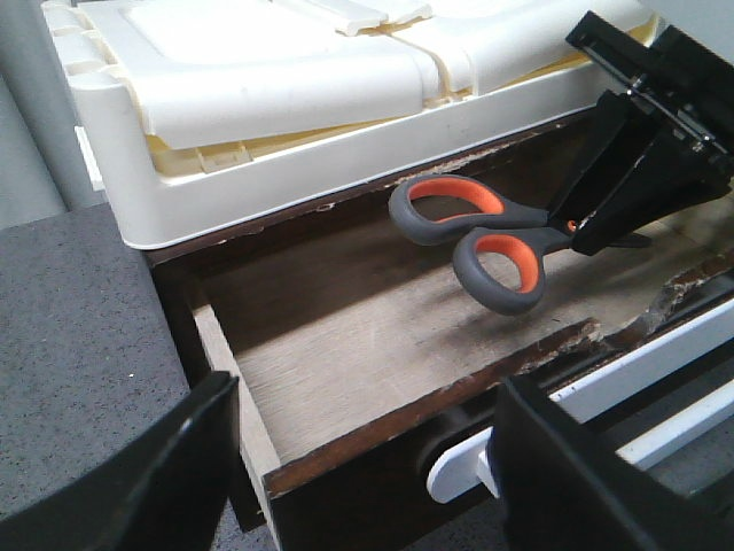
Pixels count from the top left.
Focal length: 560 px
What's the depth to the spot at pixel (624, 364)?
0.225 metres

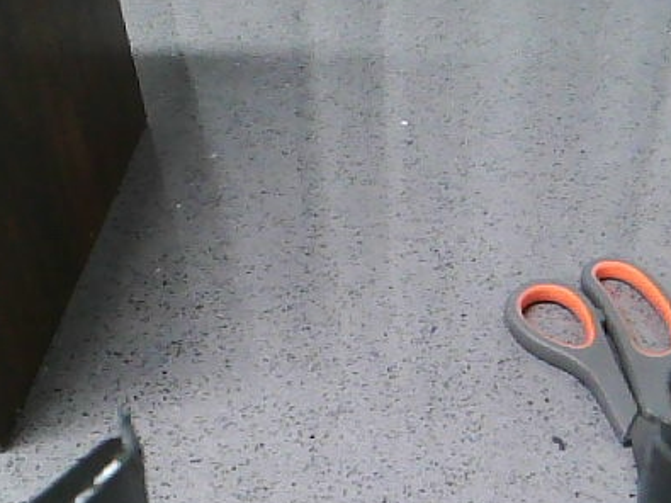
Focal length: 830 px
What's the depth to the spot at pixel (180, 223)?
0.455 metres

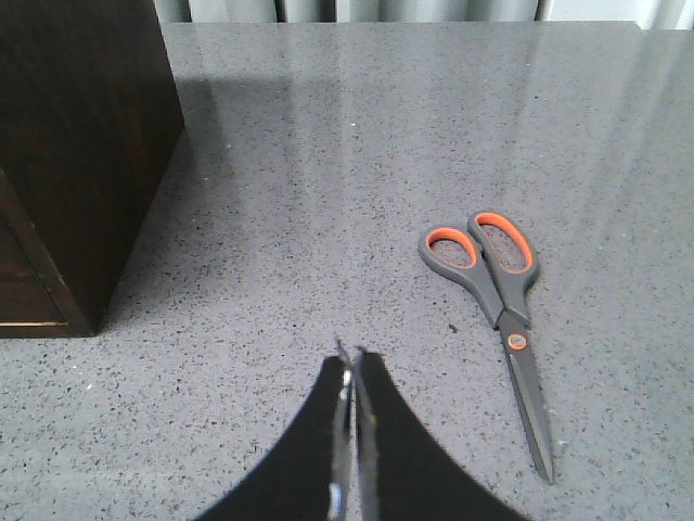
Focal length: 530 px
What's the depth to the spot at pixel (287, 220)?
0.411 metres

